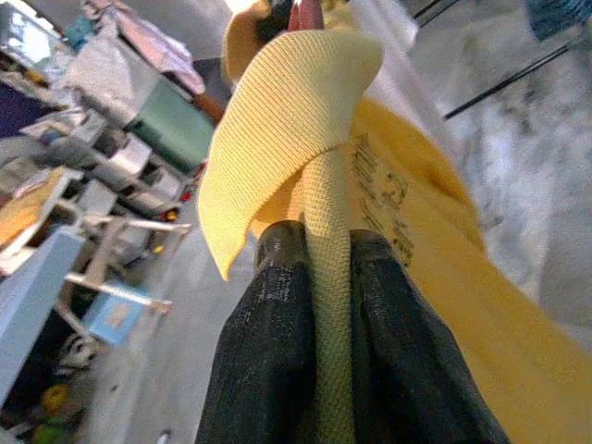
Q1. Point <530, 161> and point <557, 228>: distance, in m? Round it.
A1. ~0.21 metres

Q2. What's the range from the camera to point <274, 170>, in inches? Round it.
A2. ~4 inches

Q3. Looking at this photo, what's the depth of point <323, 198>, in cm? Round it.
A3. ~8 centimetres

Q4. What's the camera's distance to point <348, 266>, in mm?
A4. ~75 millimetres

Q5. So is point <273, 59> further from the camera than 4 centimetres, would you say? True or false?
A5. true

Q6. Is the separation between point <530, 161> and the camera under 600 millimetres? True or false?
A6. false

